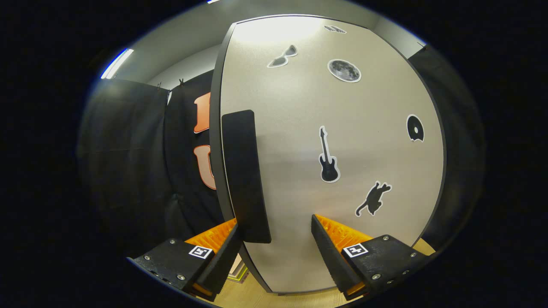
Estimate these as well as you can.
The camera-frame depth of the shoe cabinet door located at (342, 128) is 14.3cm.
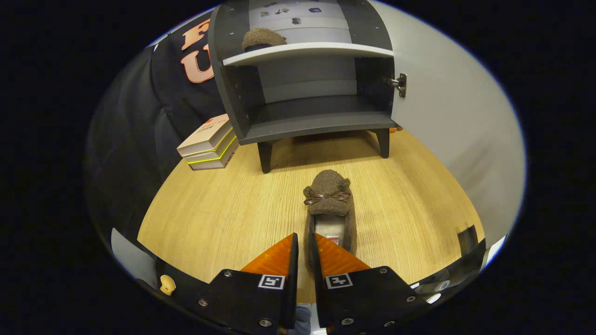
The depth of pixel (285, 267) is 8.4cm.
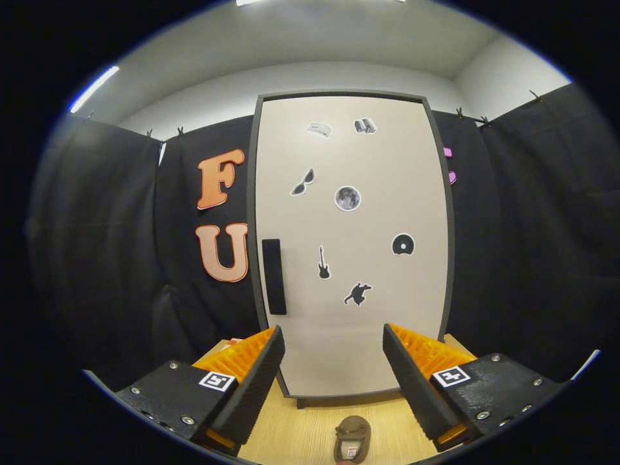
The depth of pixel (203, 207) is 89.0cm.
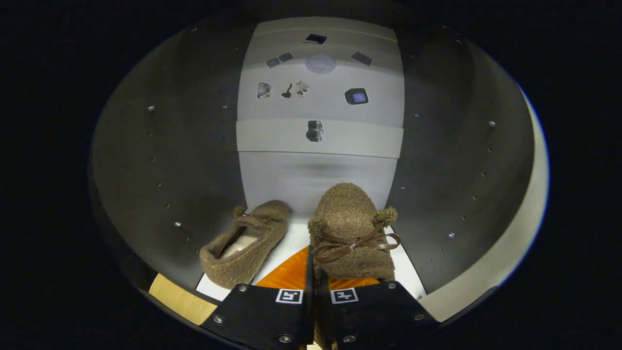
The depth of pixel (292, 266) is 10.4cm.
